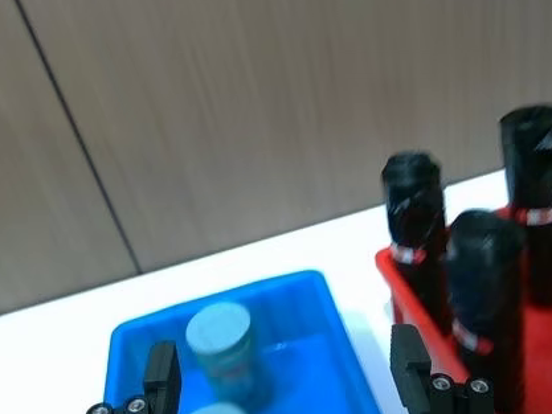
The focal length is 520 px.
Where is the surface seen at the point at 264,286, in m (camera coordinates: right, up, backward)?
(-0.010, -0.064, -0.430)

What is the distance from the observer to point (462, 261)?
281 millimetres

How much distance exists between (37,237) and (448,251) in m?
0.429

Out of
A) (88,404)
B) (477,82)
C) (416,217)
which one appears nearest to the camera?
(416,217)

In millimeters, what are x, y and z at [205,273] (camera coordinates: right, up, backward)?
(-77, -72, -577)

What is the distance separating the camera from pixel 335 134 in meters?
0.556

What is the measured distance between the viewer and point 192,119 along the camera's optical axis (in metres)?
0.515

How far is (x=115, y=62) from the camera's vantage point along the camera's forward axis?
0.472 m

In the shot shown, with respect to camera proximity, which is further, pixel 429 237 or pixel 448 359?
pixel 429 237

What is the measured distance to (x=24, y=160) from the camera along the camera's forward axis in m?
0.500

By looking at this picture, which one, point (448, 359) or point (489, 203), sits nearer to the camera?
point (448, 359)

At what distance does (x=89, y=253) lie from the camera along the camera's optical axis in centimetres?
56.8

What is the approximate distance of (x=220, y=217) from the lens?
1.902 ft

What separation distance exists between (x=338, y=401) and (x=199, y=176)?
26.4 cm

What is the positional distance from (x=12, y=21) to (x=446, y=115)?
0.441 metres

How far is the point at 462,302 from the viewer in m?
0.296

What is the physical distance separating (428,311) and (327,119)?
0.227 metres

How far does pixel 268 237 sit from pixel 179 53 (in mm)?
233

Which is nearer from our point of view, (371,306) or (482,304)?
(482,304)

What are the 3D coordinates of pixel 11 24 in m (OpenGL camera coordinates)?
(-0.230, 0.158, -0.436)

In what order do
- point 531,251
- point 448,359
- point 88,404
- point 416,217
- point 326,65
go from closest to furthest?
point 448,359, point 416,217, point 531,251, point 88,404, point 326,65

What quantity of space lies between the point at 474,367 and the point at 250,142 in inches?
12.21

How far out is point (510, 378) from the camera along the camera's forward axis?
321 millimetres
